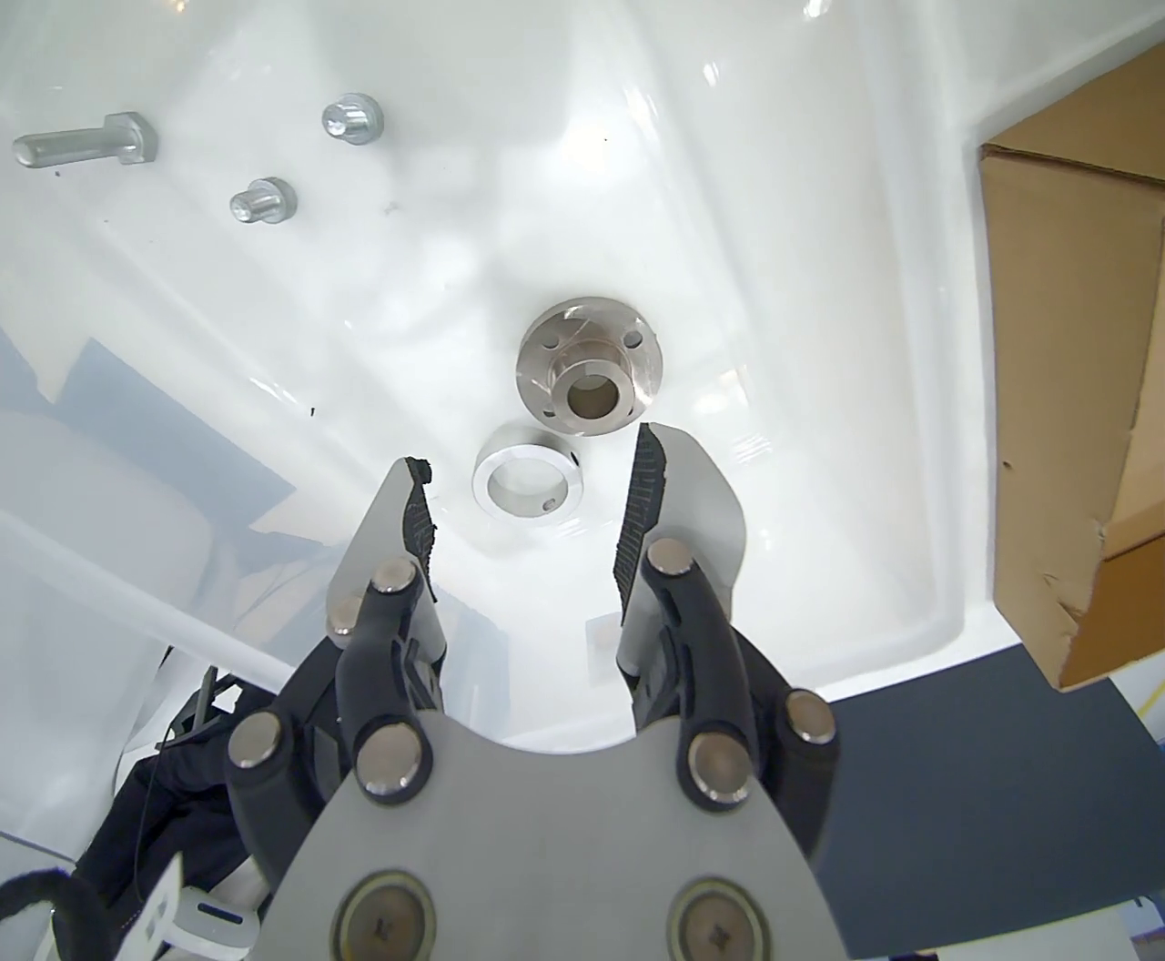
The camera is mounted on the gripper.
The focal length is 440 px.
breadth of the flanged hub at [589, 367] = 5.5 cm
the flanged hub at [589, 367] depth estimate = 15.0 cm
distance camera to the white tray at [820, 271] = 14.9 cm
